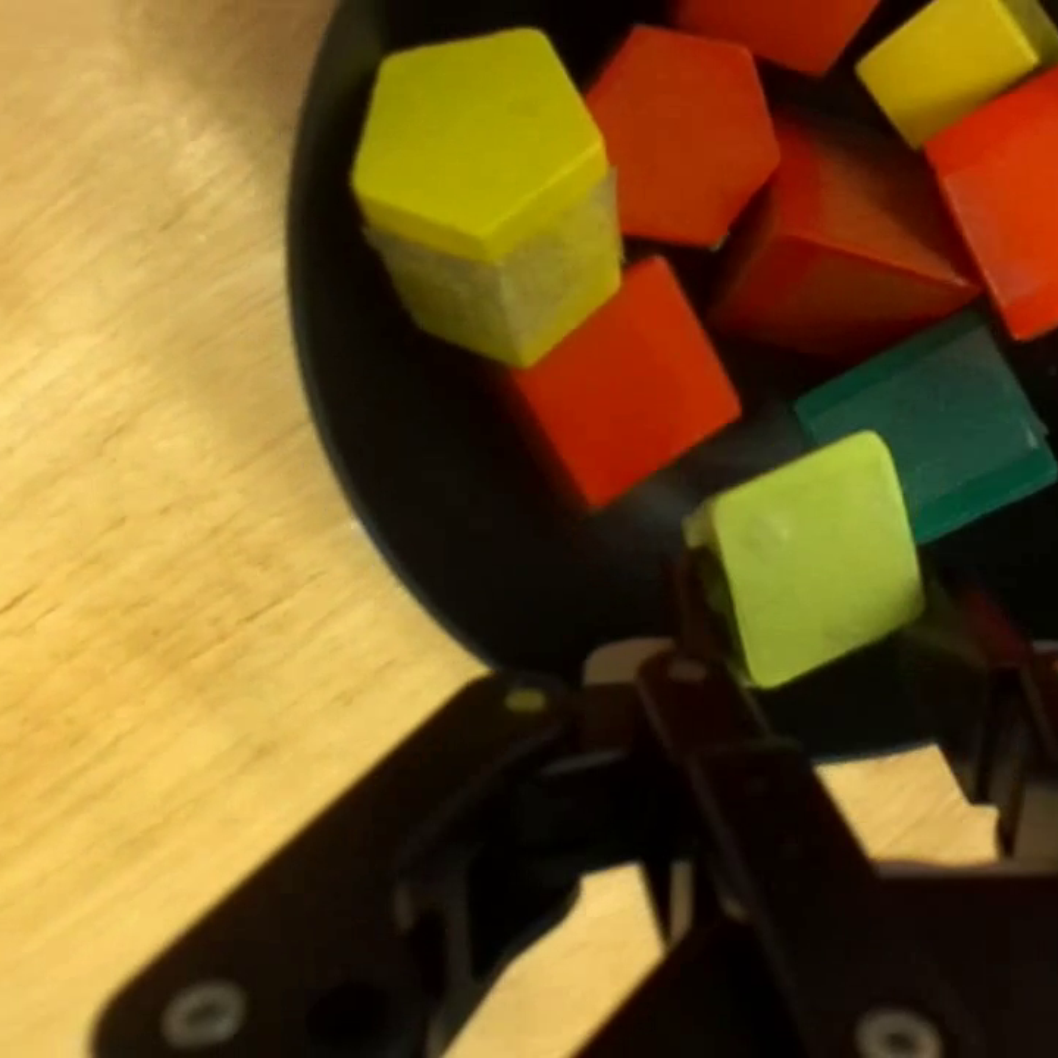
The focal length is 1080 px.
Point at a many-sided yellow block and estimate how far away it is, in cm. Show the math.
Pixel: (481, 140)
Opposite edges: (364, 235), (611, 170)
Apparent span = √((611 - 364)² + (235 - 170)²) = 255 px
Real span ≈ 4.0 cm
Distance = focal length × real span / apparent span = 1080 × 4.0 / 255 = 16.9 cm
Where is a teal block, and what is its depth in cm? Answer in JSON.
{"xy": [935, 412], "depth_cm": 20.7}
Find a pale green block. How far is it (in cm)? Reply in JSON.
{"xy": [819, 560], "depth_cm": 15.5}
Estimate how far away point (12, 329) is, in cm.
22.6
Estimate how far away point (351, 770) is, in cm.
27.1
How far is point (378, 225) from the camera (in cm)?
16.5
